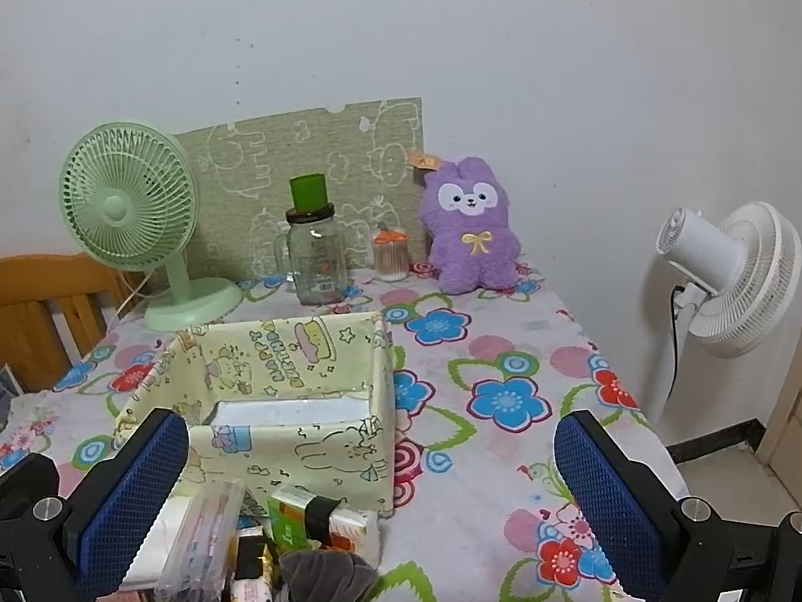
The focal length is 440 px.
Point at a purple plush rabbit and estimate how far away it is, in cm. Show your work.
Pixel: (463, 211)
Edges: (431, 234), (507, 218)
Apparent size = √((507 - 431)² + (234 - 218)²) = 78 px
Real size ≈ 11.7 cm
Distance from the camera = focal length · real size / apparent size = 440 · 11.7 / 78 = 66.0 cm
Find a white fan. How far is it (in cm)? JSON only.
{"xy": [742, 266], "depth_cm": 54.1}
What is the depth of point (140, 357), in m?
0.561
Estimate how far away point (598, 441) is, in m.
0.088
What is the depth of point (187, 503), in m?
0.273
